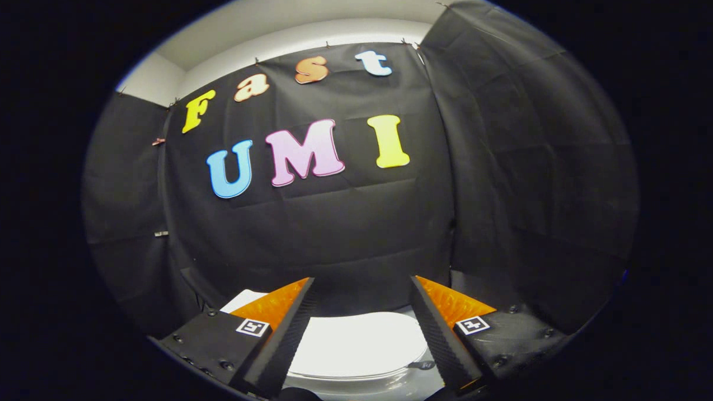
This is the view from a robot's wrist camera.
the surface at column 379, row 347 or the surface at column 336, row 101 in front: surface at column 379, row 347
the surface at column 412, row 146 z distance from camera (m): 0.879
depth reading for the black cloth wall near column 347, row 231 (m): 0.857
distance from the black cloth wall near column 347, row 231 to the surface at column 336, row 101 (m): 0.737
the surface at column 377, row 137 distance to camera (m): 0.863
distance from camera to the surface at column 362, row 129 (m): 0.858
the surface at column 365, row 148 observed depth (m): 0.858
